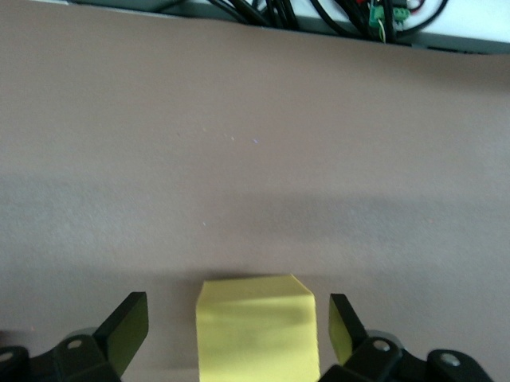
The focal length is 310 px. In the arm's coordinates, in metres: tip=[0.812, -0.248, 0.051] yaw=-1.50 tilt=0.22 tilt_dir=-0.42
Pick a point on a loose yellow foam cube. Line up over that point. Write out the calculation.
Loose yellow foam cube: pixel (256, 329)
Spot straight below the gripper: (238, 311)
Error right in the image ~ 0.010 m
Error up in the image ~ -0.007 m
Image right, in the arm's axes = (cos(yaw), sin(yaw)) = (cos(-1.50), sin(-1.50)) = (0.071, -0.997)
Image up, in the arm's axes = (-sin(yaw), cos(yaw)) = (0.997, 0.071)
Move = error right * image right + error up * image up = 0.010 * (0.071, -0.997) + (-0.007) * (0.997, 0.071) = (-0.006, -0.010) m
Goal = tip + move = (0.812, -0.248) + (-0.006, -0.010) = (0.806, -0.258) m
Distance to move = sqrt((-0.006)**2 + (-0.010)**2) = 0.012 m
Lined up before the move (within 0.02 m)? 0.012 < 0.02, so yes
